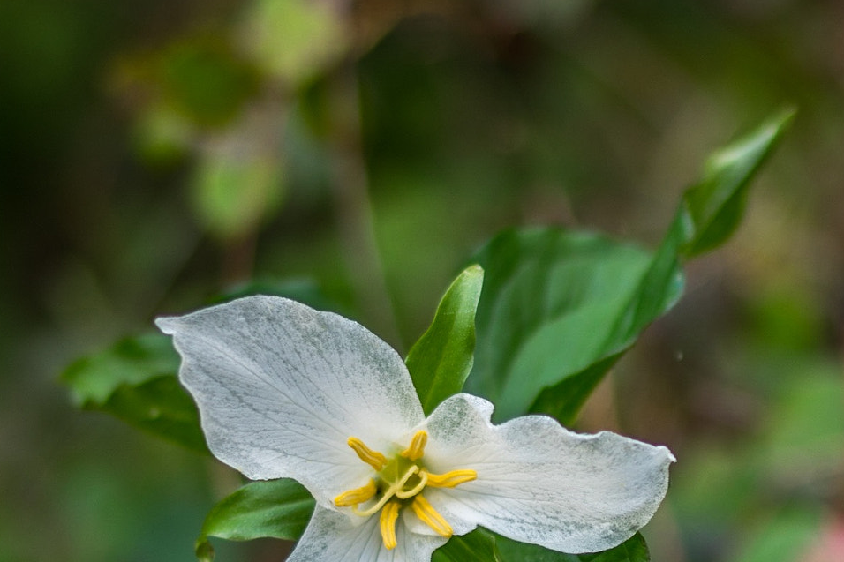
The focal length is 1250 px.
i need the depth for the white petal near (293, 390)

The depth is 0.18 m.

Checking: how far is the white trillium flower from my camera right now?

Looks like 0.18 m.

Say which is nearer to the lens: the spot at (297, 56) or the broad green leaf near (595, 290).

The broad green leaf near (595, 290) is in front.

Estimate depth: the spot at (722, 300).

The spot at (722, 300) sits about 0.46 m away.

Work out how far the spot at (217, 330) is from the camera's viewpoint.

0.18 m or so.

